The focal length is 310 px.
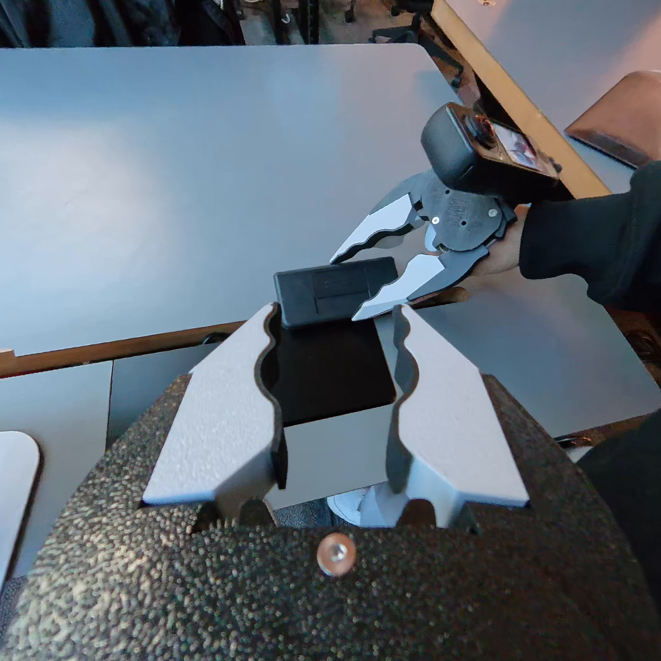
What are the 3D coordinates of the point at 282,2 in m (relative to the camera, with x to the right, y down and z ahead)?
(-0.348, -2.418, 2.398)

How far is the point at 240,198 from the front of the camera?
0.401 metres

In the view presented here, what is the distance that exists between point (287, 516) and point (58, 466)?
751 millimetres

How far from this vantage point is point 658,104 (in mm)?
387

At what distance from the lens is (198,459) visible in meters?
0.069

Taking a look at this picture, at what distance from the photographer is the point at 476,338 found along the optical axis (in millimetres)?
323

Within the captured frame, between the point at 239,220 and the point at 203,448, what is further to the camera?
the point at 239,220

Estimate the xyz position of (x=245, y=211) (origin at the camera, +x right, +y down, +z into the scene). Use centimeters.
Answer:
(-10.3, -14.6, 39.1)

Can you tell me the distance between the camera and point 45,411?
0.271 metres

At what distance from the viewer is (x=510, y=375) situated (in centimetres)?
30.5

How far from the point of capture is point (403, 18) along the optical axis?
242.2 centimetres

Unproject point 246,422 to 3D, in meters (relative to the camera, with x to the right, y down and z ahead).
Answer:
(-0.021, 0.023, 0.078)

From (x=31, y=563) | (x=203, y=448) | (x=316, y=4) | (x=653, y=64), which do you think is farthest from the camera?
(x=316, y=4)

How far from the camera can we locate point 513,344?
32.1 centimetres

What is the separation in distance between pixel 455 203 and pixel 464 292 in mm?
136

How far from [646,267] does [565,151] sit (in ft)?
0.816

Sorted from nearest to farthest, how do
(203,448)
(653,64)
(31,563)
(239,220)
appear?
(203,448) → (31,563) → (239,220) → (653,64)

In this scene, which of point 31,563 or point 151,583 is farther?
point 31,563

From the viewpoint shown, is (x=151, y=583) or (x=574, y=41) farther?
(x=574, y=41)

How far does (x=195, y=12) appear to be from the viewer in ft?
2.029

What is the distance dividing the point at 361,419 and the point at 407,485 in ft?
0.700

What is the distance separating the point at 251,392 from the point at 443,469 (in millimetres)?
52

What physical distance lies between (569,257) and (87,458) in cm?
41.1
